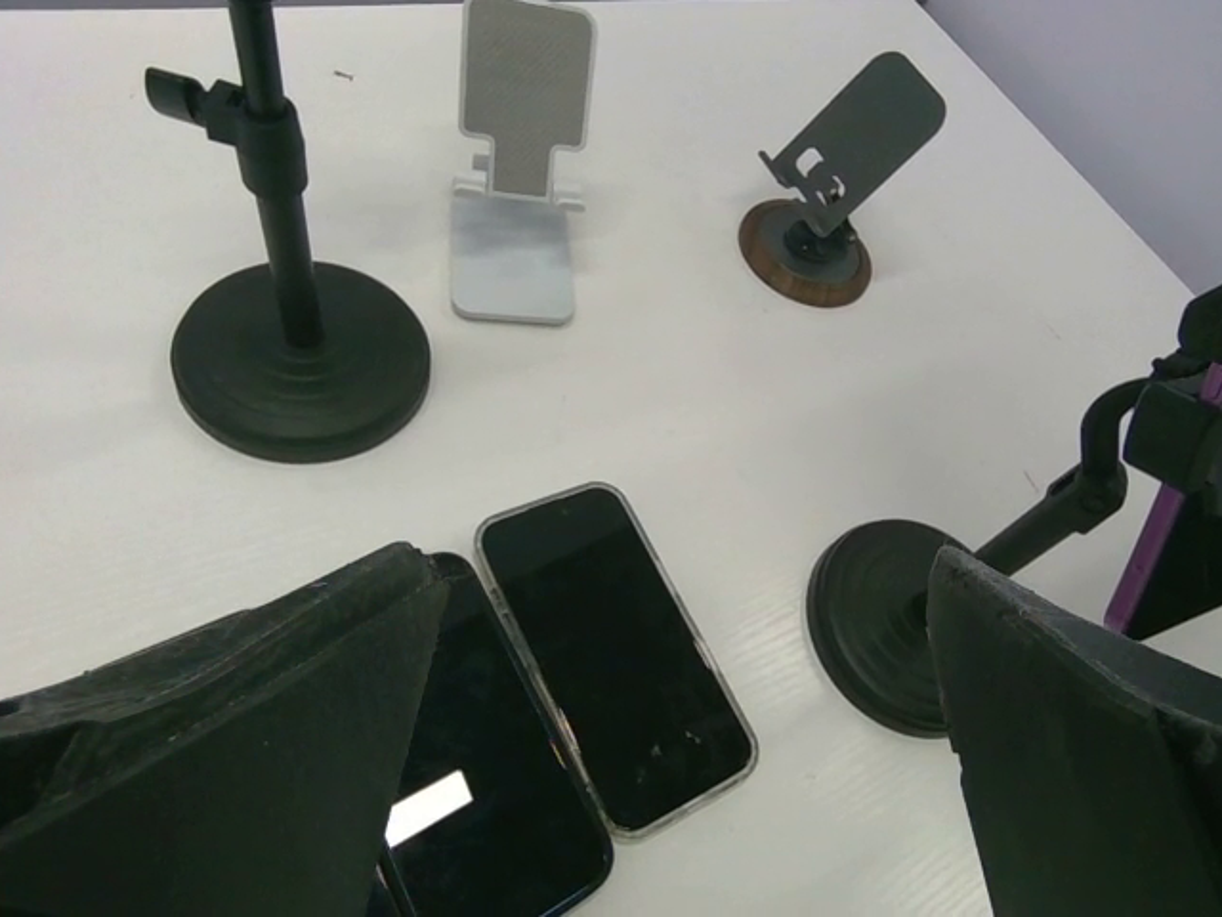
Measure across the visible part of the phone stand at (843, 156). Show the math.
True size: about 15.0 cm
Opposite edges: (781, 292), (891, 52)
Apparent size = sqrt((891 - 781)^2 + (292 - 52)^2) = 264 px
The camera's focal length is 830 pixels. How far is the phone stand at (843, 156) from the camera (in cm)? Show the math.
Distance = focal length * true size / apparent size = 830 * 15.0 / 264 = 47.2 cm
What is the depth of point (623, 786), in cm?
33.4
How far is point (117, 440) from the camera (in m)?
0.352
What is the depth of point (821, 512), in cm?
44.6
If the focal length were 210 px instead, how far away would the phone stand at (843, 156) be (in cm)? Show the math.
Distance = focal length * true size / apparent size = 210 * 15.0 / 264 = 11.9 cm
